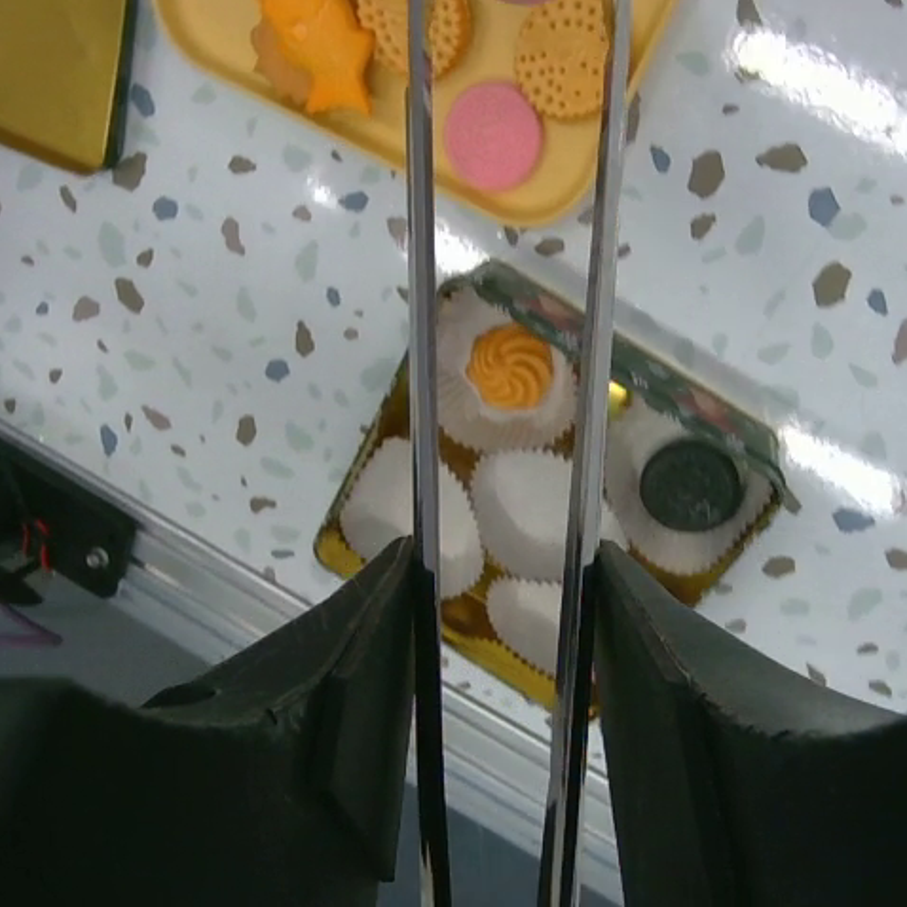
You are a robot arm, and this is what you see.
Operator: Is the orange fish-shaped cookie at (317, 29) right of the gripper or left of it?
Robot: left
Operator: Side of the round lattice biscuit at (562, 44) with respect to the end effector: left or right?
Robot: right
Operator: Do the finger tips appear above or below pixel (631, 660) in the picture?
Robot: above
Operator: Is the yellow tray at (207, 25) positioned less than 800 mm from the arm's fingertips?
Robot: yes
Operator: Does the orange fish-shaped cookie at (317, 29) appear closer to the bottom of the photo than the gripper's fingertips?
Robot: no
